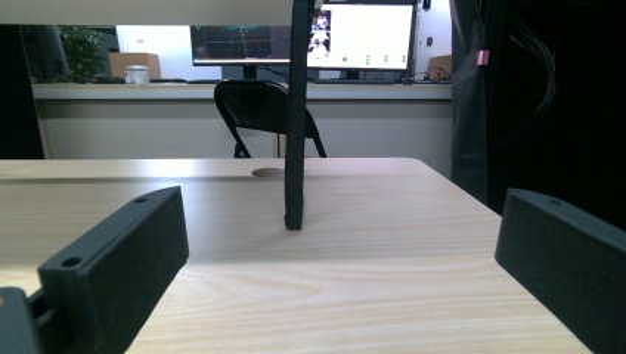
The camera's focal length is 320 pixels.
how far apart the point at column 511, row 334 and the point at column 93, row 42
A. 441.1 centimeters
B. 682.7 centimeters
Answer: A
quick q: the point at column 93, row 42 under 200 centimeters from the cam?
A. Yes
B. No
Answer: B
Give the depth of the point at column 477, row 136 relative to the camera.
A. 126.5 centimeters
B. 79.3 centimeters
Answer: A
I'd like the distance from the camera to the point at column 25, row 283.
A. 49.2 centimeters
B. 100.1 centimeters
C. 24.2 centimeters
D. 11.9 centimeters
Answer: C
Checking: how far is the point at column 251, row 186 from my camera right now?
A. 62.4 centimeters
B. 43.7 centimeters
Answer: B
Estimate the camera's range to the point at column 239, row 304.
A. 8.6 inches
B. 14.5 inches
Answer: A
